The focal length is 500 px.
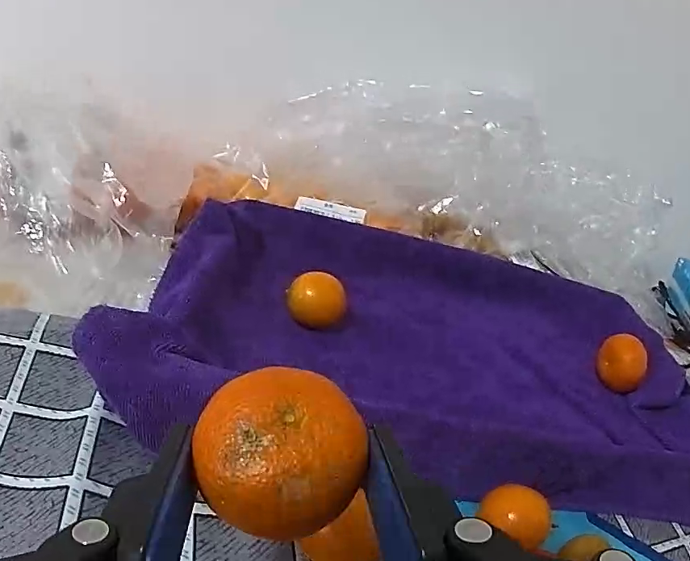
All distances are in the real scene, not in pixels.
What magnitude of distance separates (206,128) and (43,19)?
0.212m

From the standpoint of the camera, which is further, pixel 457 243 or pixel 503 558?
pixel 457 243

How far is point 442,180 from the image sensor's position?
451mm

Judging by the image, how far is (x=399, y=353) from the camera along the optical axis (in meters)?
0.286

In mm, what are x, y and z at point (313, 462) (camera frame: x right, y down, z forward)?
(-6, 37, 96)

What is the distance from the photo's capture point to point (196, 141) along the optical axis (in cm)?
46.1

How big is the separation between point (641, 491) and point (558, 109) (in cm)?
41.7

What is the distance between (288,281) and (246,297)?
44 mm

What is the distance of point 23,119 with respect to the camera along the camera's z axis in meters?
0.299

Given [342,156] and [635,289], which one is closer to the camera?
[342,156]

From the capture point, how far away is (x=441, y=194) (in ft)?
1.475

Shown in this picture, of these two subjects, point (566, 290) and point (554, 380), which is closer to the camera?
point (554, 380)

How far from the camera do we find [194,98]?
44.3cm

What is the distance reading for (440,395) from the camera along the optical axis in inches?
10.22

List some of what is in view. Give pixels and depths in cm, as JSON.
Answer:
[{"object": "purple towel", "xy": [450, 364], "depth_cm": 29.1}, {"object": "large orange", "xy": [281, 450], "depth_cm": 9.5}]

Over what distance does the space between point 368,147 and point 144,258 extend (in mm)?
231

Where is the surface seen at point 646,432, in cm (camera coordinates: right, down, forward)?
(20.1, 9.4, 27.3)

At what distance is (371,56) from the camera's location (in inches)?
17.66
